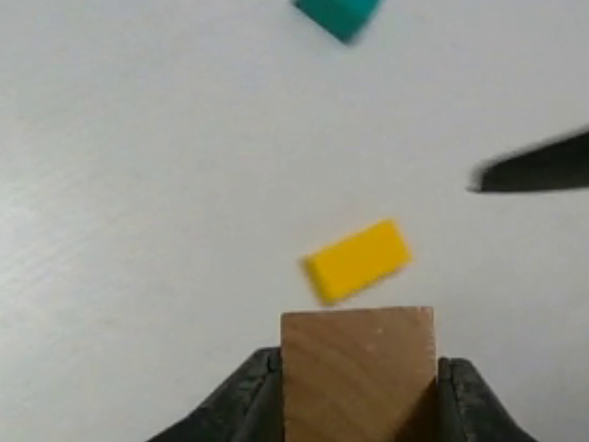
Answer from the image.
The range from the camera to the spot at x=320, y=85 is 43.1 cm.
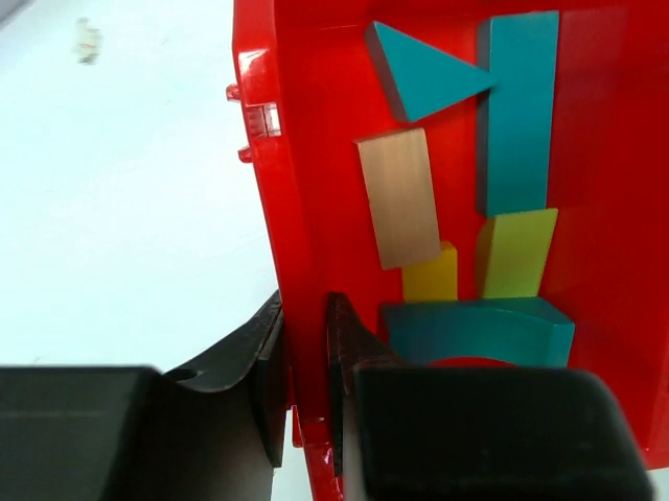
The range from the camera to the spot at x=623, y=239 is 14.5 cm.
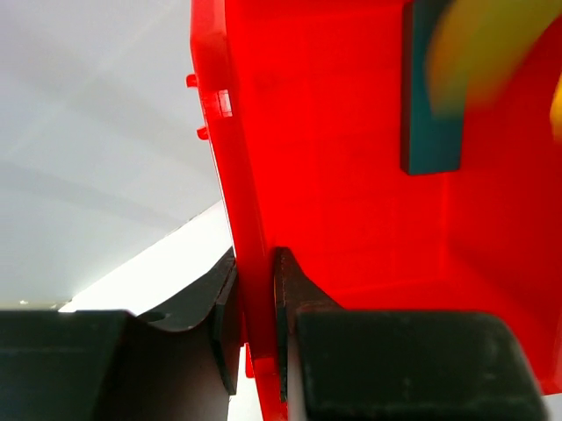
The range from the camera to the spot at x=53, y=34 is 35.9 cm.
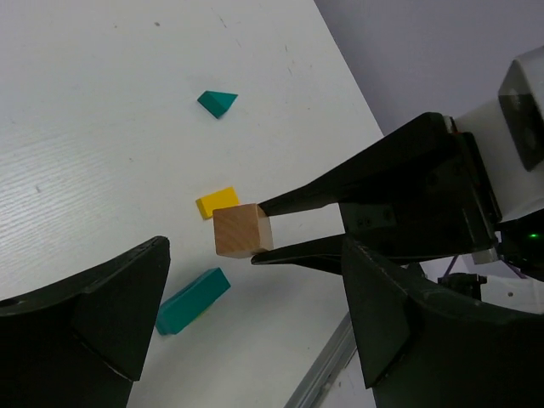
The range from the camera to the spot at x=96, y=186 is 32.5 cm.
